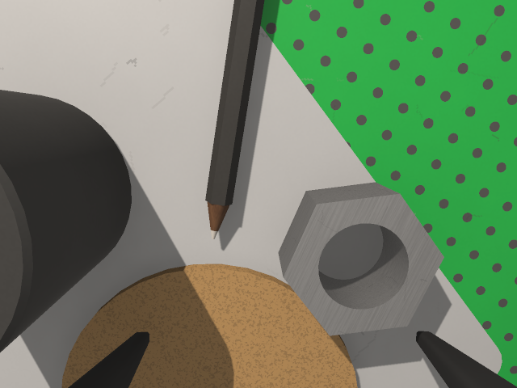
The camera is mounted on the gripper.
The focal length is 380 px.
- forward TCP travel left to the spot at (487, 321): 9 mm
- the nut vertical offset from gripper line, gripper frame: Up: 18 mm
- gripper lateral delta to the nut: Right: 28 mm
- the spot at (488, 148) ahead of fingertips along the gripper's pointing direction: 8 mm
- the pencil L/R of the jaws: Left
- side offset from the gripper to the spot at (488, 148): Right: 65 mm
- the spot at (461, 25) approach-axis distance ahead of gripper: 8 mm
